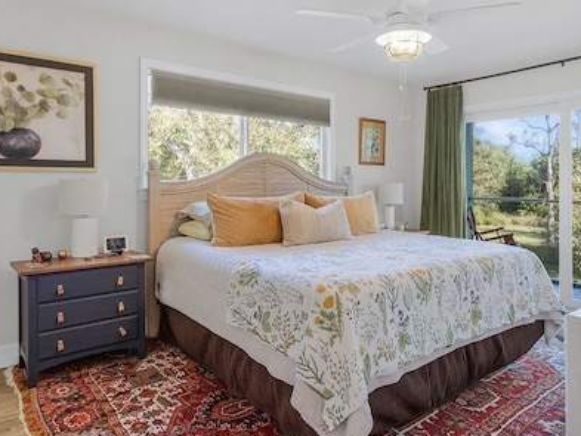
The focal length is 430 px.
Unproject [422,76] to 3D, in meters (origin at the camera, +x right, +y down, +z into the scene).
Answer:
(1.50, -1.62, 4.70)

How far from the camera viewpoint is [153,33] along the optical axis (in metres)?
3.47

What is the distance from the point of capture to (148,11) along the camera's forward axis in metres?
3.21

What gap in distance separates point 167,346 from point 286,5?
8.45 ft

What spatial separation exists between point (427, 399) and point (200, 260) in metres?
1.56

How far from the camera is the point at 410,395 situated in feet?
6.87

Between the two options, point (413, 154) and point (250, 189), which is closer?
point (250, 189)

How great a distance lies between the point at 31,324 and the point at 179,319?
838 mm

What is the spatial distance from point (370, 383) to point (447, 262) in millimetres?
844

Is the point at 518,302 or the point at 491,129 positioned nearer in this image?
the point at 518,302

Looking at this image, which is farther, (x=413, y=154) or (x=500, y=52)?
(x=413, y=154)

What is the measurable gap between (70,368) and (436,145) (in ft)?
13.3

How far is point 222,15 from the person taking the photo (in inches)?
127

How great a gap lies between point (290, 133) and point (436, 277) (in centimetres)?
255

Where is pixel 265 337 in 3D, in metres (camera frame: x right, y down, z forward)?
(-0.11, 0.56, 2.10)

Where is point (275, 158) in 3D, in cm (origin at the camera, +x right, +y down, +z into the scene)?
(-12, -56, 406)

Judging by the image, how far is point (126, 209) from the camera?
3445 millimetres

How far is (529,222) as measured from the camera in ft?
13.9

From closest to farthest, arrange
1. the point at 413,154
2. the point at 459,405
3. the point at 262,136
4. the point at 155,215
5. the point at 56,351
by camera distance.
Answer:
1. the point at 459,405
2. the point at 56,351
3. the point at 155,215
4. the point at 262,136
5. the point at 413,154

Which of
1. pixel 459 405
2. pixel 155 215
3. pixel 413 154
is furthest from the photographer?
pixel 413 154

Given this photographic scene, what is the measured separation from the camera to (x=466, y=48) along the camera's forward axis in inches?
144

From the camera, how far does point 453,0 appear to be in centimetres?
266

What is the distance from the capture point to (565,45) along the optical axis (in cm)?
347
